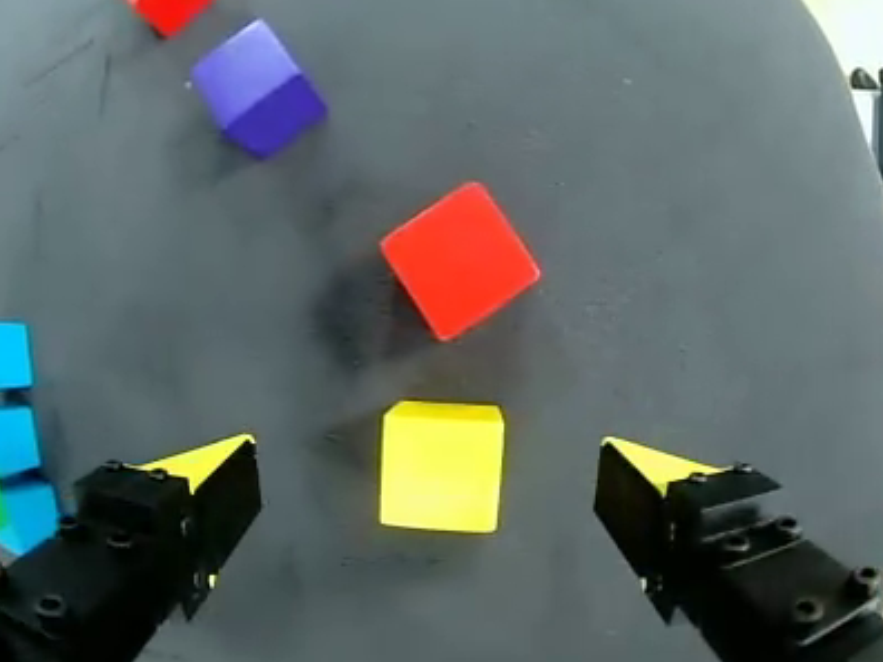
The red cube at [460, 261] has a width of 3.0 centimeters.
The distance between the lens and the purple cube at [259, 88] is 12.6 centimeters.
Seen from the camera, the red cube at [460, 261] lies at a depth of 11.3 centimeters.
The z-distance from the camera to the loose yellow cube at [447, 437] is 10.9 centimeters.
